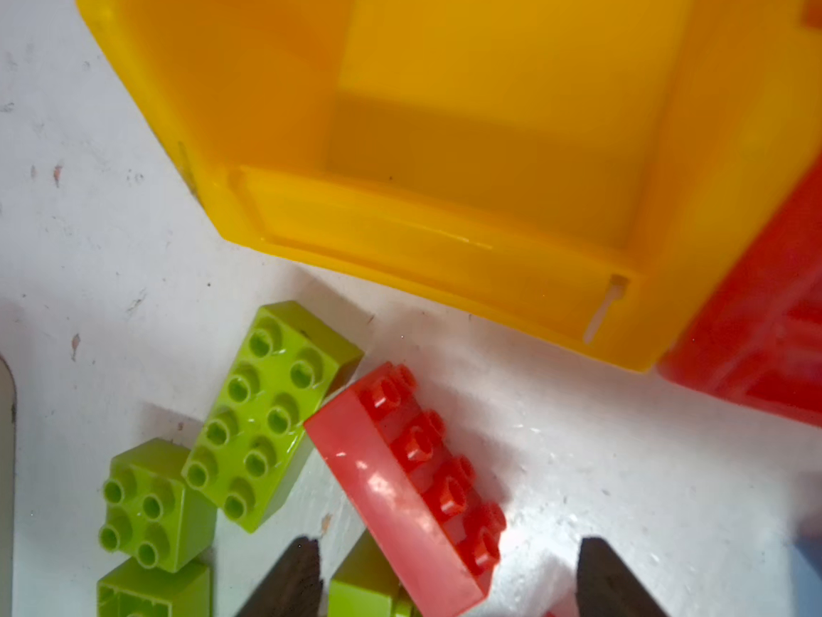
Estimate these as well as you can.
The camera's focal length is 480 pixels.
So the gripper opens to 0.7 in. Is the red lego located at <437, 529> too wide for it?
a. Yes
b. No
Answer: a
quick one: in the image, would the yellow container located at <490, 87> go down or up to get to the red lego located at <437, 529>?
a. up
b. down
Answer: b
Moving the yellow container located at <490, 87> horizontally to reach the green brick located at <153, 606>: right or left?
a. right
b. left
Answer: b
To get to the green brick located at <153, 606>, must the red lego located at <437, 529> move right or left in the picture?
a. left
b. right
Answer: a
